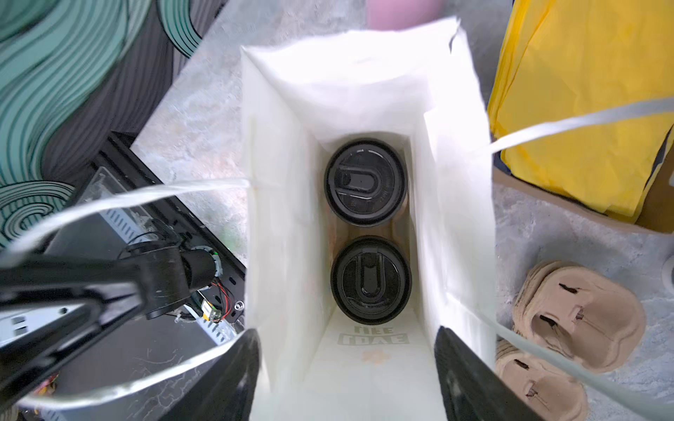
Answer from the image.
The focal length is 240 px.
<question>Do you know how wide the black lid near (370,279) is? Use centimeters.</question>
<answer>Approximately 8.3 cm</answer>
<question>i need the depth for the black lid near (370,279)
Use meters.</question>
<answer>Approximately 0.246 m</answer>
